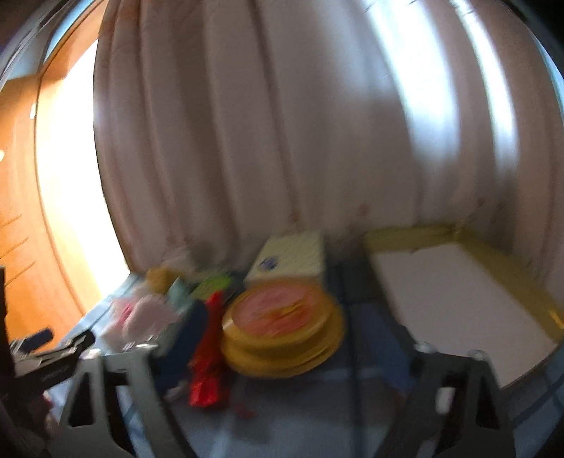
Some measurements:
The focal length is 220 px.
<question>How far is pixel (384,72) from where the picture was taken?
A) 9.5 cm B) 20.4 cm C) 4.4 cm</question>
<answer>B) 20.4 cm</answer>
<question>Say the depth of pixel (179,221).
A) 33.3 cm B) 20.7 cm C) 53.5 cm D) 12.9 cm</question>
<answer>A) 33.3 cm</answer>
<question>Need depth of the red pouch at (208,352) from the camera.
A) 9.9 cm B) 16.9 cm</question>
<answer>B) 16.9 cm</answer>
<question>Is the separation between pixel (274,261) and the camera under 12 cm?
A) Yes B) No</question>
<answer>B) No</answer>
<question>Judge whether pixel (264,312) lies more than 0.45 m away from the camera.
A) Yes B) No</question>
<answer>B) No</answer>
